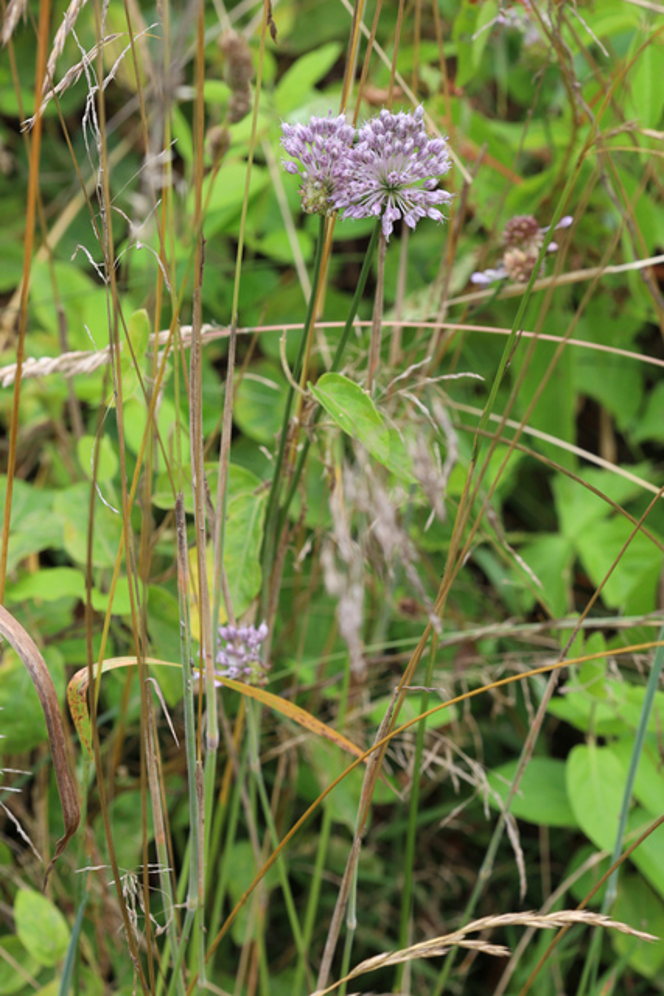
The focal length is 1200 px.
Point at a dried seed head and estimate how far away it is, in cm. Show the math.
Pixel: (237, 59)
Edge pixels: (230, 31), (238, 119)
Size in pixels = sqrt((238 - 230)**2 + (119 - 31)**2) = 88 px
Physical size ~ 3.6 cm
Depth = focal length * physical size / size in pixels = 1200 * 3.6 / 88 = 49.1 cm
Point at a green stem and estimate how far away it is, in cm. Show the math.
Pixel: (286, 420)
Edge pixels: (262, 610), (324, 218)
Size in pixels = sqrt((324 - 262)**2 + (610 - 218)**2) = 397 px
Physical size ~ 14.9 cm
Depth = focal length * physical size / size in pixels = 1200 * 14.9 / 397 = 45.0 cm
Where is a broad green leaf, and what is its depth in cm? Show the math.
Pixel: (244, 548)
Edge pixels: (240, 613), (248, 495)
Size in pixels = sqrt((248 - 240)**2 + (613 - 495)**2) = 118 px
Physical size ~ 4.5 cm
Depth = focal length * physical size / size in pixels = 1200 * 4.5 / 118 = 45.8 cm
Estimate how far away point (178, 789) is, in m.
0.594
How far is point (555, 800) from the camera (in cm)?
58.5
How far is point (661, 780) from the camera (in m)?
0.540
